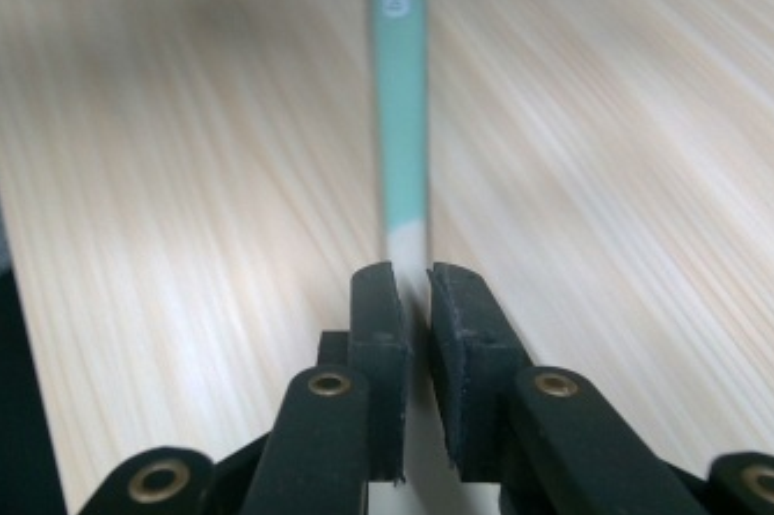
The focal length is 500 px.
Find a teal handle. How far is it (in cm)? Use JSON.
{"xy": [390, 93], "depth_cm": 13.2}
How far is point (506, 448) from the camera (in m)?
0.073
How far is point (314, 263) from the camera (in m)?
0.122
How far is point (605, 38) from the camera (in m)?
0.135
